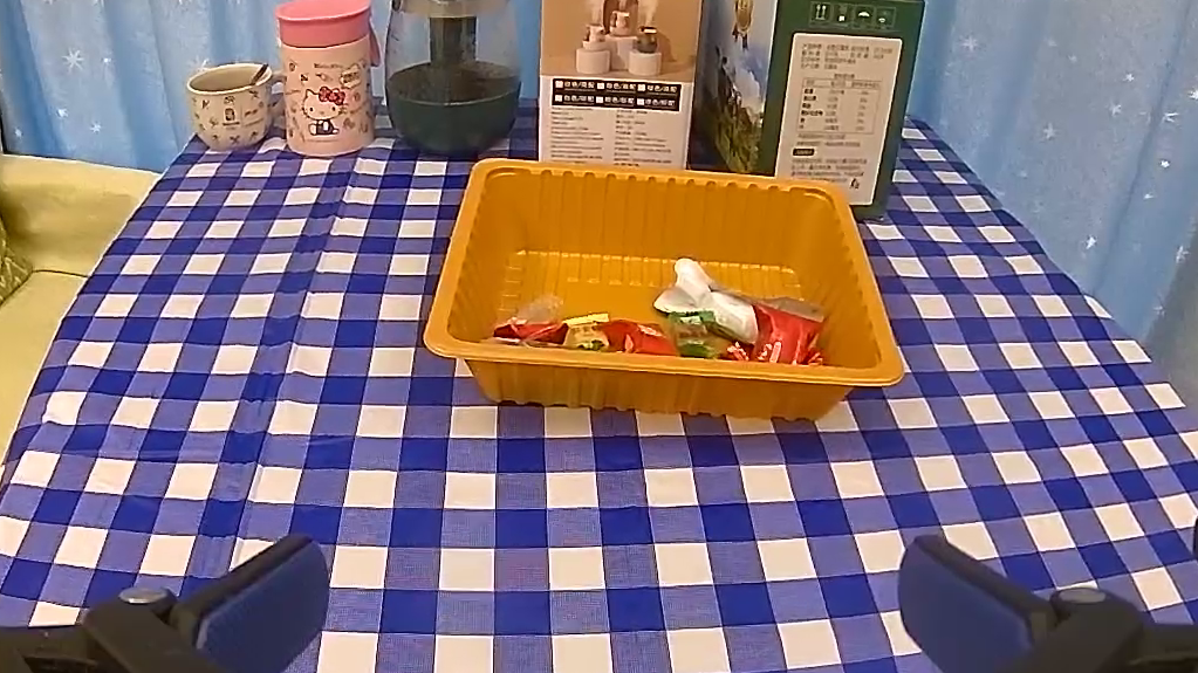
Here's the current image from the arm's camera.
Query: To reach the snacks starting at the pink-lidded Hello Kitty tumbler, which would be the wrong way to move in the image, right or left? Format: JSON
Result: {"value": "left"}
Query: Suppose the pink-lidded Hello Kitty tumbler and the snacks swapped positions. From the camera's view, which side of the pink-lidded Hello Kitty tumbler would the snacks sit on, left or right? Format: JSON
Result: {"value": "left"}
